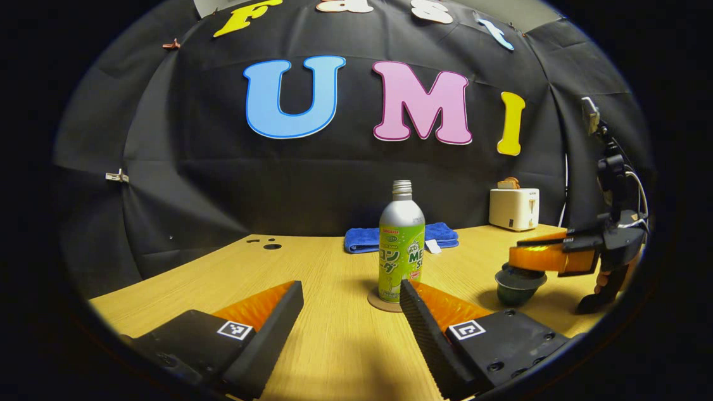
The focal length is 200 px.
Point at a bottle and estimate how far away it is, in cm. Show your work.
Location: (401, 218)
Edges: (379, 240), (424, 242)
Span in the image = √((424 − 379)² + (242 − 240)²) = 45 px
Physical span ≈ 6.2 cm
Distance = focal length × physical span ÷ span in the image = 200 × 6.2 ÷ 45 = 27.6 cm
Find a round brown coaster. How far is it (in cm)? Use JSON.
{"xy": [384, 305], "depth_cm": 26.0}
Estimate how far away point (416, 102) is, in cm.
58.7
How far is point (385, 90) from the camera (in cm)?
57.2
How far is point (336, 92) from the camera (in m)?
0.56
